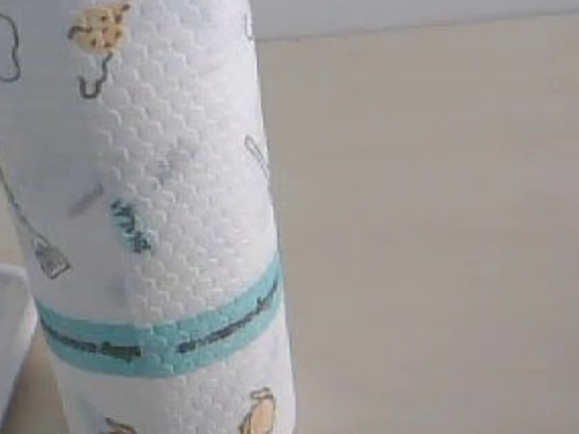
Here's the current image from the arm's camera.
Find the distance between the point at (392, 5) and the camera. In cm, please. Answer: approx. 67.2 cm
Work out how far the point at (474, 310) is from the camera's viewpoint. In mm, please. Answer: approx. 422 mm
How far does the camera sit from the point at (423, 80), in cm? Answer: approx. 61.3 cm
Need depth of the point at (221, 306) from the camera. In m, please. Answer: approx. 0.308 m
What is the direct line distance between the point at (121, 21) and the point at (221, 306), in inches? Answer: approx. 3.8 in
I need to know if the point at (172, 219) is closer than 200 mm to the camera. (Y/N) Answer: N
